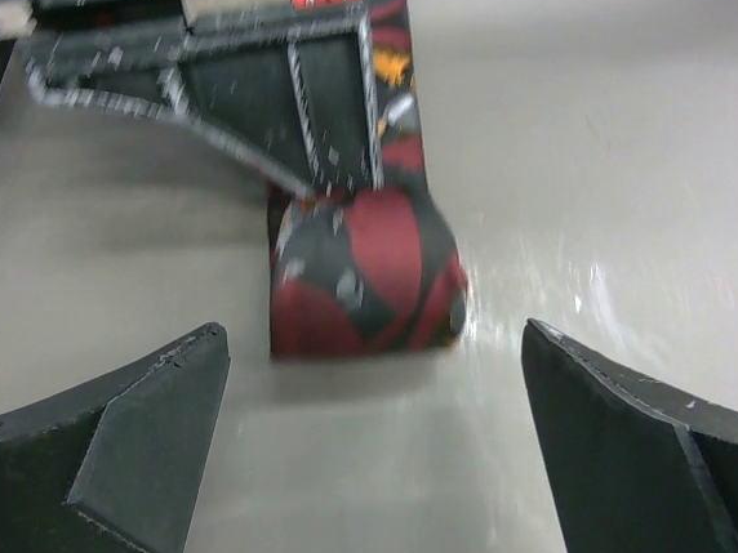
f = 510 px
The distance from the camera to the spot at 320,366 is 19.1 cm.
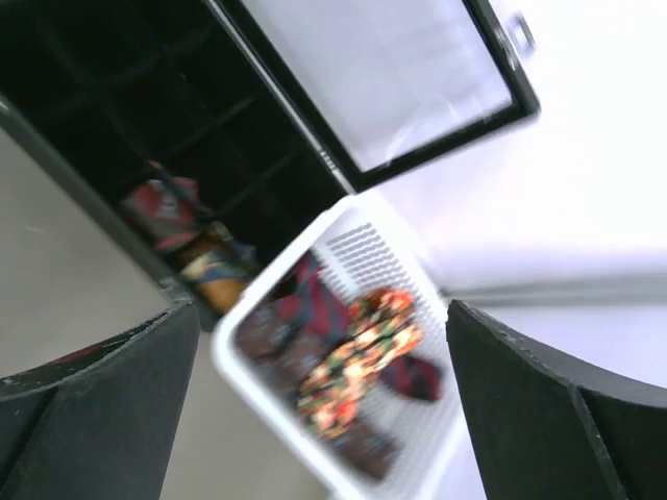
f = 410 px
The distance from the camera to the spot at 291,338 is 51.5 cm.
